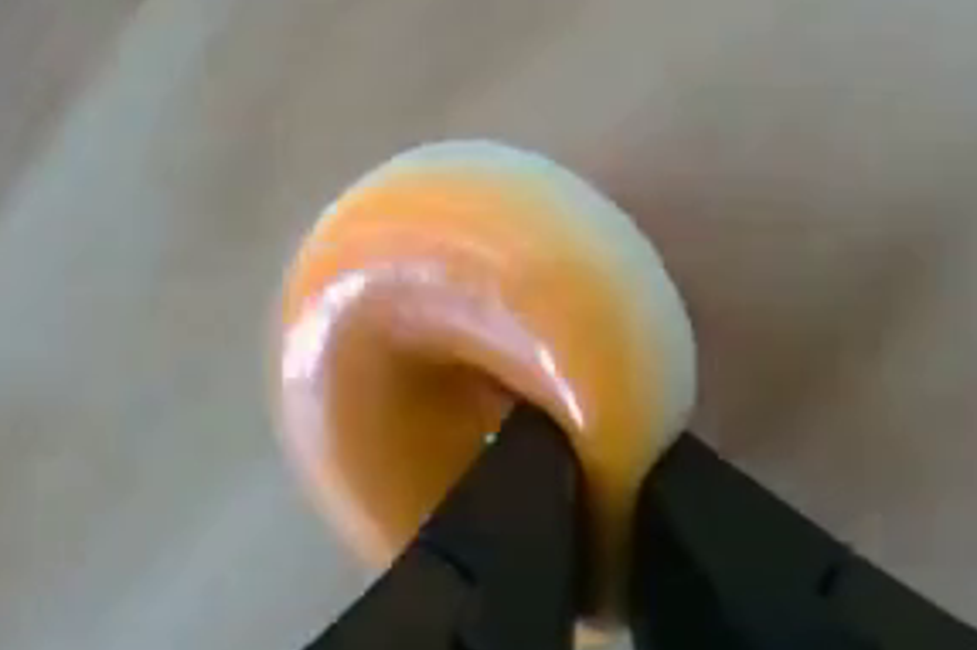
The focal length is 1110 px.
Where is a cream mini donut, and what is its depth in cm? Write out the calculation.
Location: (481, 294)
Opposite edges: (280, 310), (683, 422)
Apparent size = √((683 − 280)² + (422 − 310)²) = 418 px
True size ≈ 4.0 cm
Depth = focal length × true size ÷ apparent size = 1110 × 4.0 ÷ 418 = 10.6 cm
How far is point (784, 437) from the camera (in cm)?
11.5
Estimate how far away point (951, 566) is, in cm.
11.4
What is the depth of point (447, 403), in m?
0.11
